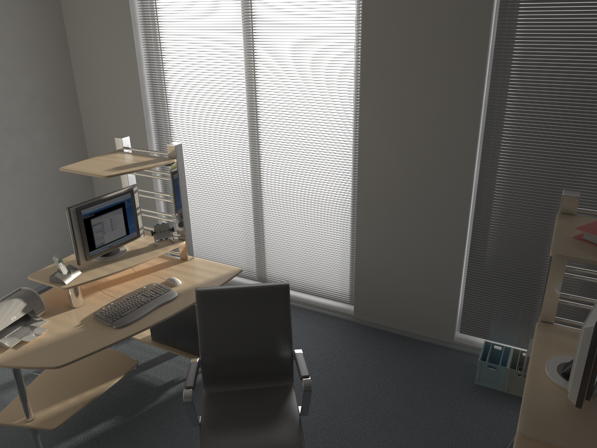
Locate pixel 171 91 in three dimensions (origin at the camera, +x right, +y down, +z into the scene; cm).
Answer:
(-111, -116, 451)

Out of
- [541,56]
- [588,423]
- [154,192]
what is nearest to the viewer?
[588,423]

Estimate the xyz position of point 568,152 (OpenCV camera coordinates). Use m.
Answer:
(1.63, -0.43, 3.12)

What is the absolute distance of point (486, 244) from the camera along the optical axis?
3.56 meters

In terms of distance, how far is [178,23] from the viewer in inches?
161

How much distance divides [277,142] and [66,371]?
218 cm

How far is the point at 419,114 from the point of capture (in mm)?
3390

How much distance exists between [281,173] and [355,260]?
0.91m

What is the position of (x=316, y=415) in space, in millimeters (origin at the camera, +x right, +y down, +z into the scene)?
(116, 1203, 3258)

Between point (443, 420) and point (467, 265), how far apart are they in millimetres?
1116

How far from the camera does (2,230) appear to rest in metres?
4.38

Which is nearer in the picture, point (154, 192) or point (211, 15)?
point (154, 192)

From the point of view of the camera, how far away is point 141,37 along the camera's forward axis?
4307 millimetres

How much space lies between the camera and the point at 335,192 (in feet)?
13.1

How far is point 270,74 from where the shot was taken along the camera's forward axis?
13.1ft

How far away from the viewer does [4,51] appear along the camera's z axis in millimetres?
4143

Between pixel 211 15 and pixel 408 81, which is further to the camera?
pixel 211 15

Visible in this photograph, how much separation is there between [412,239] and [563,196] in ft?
4.75

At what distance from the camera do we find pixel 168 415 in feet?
10.7

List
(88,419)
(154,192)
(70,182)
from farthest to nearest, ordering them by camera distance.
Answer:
1. (70,182)
2. (154,192)
3. (88,419)

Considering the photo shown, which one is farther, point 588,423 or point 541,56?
point 541,56

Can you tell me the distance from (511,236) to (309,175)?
5.00 ft

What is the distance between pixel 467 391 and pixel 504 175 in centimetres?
144
